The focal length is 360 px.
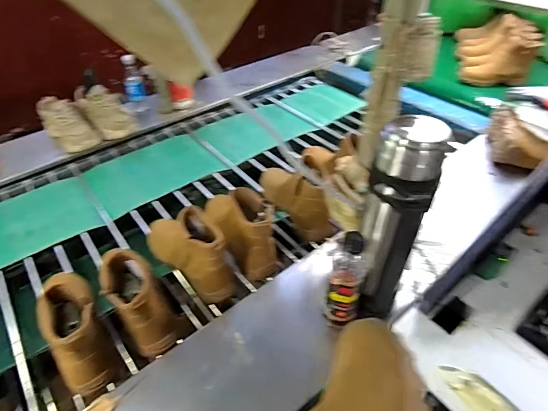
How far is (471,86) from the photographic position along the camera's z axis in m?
1.524

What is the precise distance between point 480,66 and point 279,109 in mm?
917

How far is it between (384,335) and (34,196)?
1.069m

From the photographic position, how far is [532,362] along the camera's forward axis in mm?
528

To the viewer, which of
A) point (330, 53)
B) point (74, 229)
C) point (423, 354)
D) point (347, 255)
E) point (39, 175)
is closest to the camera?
point (423, 354)

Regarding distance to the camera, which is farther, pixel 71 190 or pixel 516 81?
pixel 516 81

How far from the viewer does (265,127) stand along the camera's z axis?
145.1 cm

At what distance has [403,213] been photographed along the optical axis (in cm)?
58.3

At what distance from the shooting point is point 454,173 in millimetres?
1177

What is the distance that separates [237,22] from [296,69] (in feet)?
4.825

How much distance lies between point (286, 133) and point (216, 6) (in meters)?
1.126

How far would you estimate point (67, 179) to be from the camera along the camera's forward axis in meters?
1.117

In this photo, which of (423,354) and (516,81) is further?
(516,81)

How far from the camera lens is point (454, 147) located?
1.255 metres

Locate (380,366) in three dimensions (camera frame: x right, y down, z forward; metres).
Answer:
(0.117, 0.177, 0.396)

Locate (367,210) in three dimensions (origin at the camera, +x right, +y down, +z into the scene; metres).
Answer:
(0.164, 0.008, 0.634)

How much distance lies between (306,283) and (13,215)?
2.745 ft

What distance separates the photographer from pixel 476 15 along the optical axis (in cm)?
190.9

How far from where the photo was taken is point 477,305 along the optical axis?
0.598m

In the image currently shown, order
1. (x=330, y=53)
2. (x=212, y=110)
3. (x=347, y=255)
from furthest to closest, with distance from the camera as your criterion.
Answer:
(x=330, y=53)
(x=212, y=110)
(x=347, y=255)

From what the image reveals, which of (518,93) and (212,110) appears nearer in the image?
(518,93)

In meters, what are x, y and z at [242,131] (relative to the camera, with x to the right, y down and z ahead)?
(-0.127, -0.294, 1.415)

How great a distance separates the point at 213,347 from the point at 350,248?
32.4 cm
